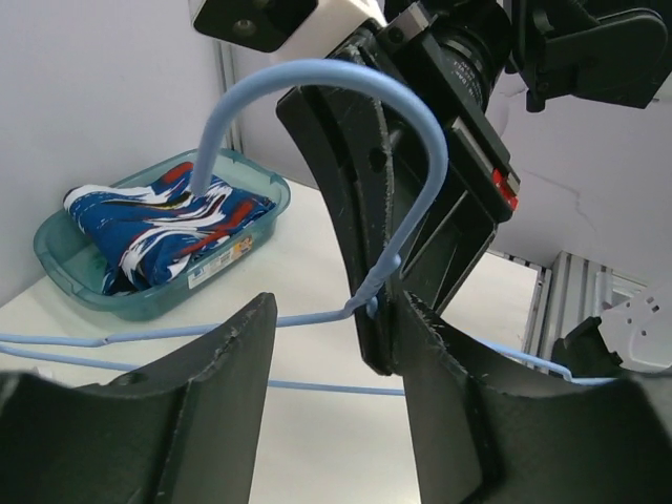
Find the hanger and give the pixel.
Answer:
[420, 126]

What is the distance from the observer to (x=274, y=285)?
664 millimetres

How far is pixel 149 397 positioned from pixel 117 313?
0.61 m

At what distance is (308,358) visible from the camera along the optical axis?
574 mm

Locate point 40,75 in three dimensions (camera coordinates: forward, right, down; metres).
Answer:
(0.540, -0.397, -0.239)

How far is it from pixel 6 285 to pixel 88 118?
0.906ft

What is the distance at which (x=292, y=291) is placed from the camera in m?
0.66

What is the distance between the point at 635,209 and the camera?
0.66 m

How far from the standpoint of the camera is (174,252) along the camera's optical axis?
0.55 m

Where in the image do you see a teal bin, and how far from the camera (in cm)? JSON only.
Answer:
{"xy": [63, 263], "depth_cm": 60.4}

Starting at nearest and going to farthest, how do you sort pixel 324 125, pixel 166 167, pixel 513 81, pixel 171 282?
pixel 324 125
pixel 171 282
pixel 513 81
pixel 166 167

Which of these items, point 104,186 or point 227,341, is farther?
point 104,186

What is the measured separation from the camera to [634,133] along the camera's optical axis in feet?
1.97

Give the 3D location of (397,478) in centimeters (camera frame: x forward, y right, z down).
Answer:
(47.3, 6.7, 25.9)

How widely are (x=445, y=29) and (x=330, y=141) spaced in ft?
0.30

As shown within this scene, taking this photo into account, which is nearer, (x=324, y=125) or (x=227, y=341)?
(x=227, y=341)

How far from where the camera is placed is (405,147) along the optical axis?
0.534 feet

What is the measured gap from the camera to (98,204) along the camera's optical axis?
60.9 cm

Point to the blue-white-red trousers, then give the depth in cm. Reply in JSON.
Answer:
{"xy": [158, 226], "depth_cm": 59.3}

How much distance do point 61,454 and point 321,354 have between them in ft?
1.81
